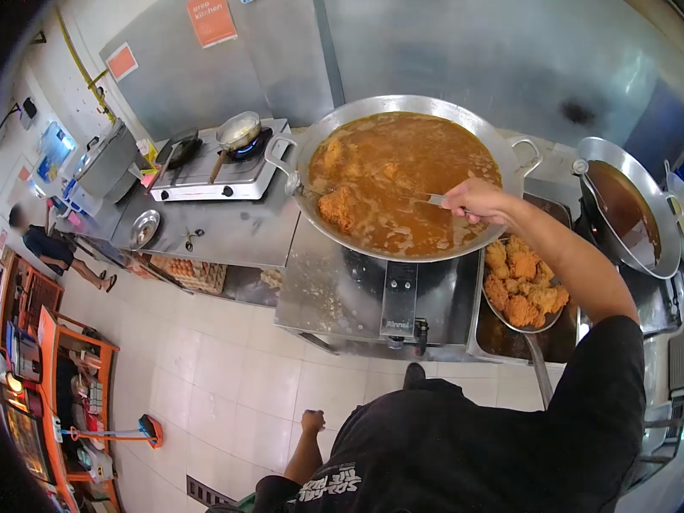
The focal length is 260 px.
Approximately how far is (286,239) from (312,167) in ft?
1.569

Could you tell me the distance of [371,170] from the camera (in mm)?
592

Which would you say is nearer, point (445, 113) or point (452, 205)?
point (452, 205)

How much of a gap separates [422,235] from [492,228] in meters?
0.152

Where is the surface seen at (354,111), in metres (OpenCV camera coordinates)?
(0.027, -0.423, 0.679)

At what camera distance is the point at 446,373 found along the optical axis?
1311 millimetres

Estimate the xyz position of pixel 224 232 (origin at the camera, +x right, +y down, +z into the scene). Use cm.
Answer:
(-48.3, -9.4, 99.2)

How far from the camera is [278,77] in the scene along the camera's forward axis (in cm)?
87.2

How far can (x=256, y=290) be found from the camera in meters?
1.532

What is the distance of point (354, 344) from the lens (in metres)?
1.456

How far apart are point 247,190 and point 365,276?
0.537m

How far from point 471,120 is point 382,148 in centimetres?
28.0

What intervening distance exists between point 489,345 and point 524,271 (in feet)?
0.730

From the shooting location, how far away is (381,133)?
25.44 inches

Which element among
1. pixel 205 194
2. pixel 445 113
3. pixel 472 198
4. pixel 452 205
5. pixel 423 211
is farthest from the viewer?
pixel 205 194

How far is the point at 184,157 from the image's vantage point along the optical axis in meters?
1.025

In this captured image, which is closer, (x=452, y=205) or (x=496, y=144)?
(x=452, y=205)

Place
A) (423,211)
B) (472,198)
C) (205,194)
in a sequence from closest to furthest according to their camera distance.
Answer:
(472,198)
(423,211)
(205,194)

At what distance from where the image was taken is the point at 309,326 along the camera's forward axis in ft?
2.335

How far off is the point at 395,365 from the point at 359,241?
1.095m

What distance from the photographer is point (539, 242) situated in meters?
0.291

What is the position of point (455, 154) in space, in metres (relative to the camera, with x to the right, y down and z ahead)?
(0.281, -0.258, 0.578)
